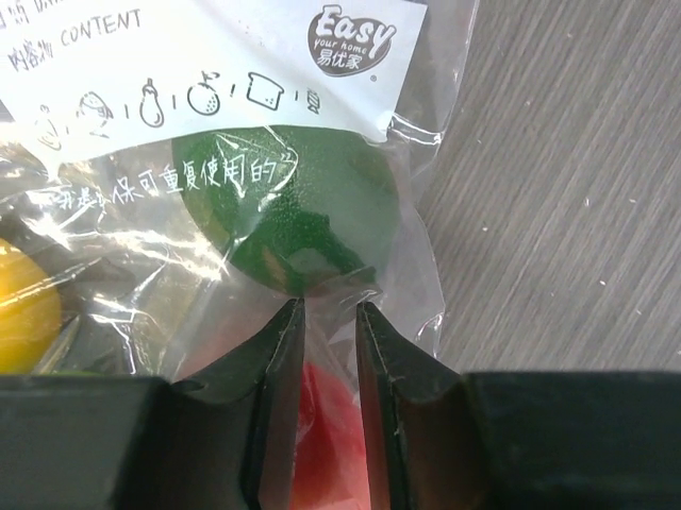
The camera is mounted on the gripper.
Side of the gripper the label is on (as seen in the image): left
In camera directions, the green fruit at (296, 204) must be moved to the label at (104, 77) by 5.3 cm to the left, 3.5 cm up and 0.9 cm back.
